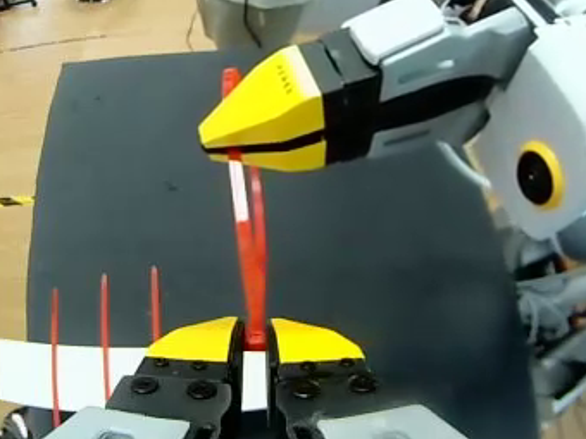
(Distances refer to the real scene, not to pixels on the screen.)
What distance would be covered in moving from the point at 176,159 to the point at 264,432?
0.372 meters

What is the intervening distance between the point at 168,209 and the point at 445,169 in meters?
0.436

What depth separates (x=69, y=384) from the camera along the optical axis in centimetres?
25.4

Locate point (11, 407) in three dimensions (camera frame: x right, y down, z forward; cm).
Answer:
(-92.3, 70.4, 85.3)

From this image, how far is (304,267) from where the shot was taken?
458mm

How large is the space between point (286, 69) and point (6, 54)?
2.109m

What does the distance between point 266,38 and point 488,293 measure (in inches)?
26.86

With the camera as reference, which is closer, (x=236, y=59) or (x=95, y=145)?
(x=95, y=145)

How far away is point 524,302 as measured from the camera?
1.086 m

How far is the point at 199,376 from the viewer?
74 mm

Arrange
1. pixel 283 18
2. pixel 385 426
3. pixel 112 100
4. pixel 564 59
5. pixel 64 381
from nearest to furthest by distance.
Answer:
pixel 385 426
pixel 564 59
pixel 64 381
pixel 112 100
pixel 283 18

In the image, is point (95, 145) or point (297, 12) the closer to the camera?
point (95, 145)

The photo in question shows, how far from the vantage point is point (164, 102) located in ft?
1.665

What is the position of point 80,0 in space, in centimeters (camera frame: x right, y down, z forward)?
(-124.5, -125.3, 158.7)

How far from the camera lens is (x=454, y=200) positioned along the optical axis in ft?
1.793

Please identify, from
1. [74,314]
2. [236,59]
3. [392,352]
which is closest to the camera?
[74,314]

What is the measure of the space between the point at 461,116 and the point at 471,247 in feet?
1.403

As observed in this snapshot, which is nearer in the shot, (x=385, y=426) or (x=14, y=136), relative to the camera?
(x=385, y=426)

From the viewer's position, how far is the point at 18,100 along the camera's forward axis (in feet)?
4.188

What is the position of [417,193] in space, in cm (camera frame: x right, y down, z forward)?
(19.1, -3.5, 53.7)

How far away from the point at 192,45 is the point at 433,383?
1.727 meters

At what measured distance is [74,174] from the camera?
43.5 cm

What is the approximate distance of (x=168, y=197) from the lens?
455 millimetres
